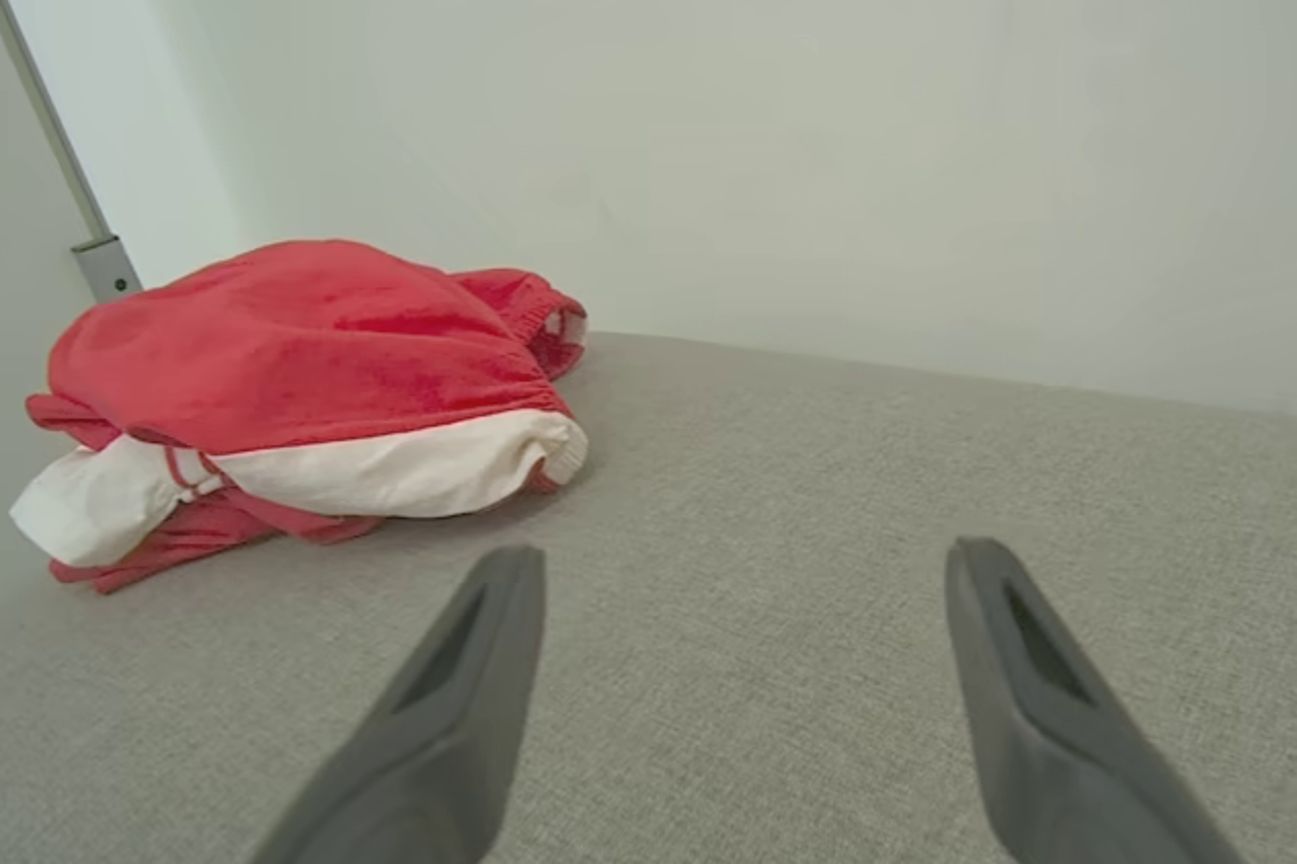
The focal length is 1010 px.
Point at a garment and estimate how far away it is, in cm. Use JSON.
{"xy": [300, 395], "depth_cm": 34.7}
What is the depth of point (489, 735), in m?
0.090
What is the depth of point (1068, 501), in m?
0.317
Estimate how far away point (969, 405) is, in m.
0.391
